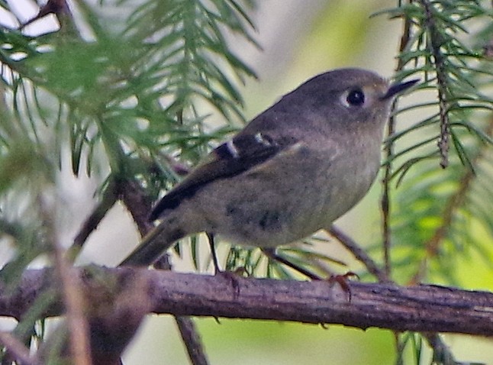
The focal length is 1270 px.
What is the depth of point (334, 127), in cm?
36.8
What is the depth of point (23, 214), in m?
0.19
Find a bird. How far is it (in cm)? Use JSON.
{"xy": [283, 169], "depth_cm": 35.1}
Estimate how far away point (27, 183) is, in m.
0.19
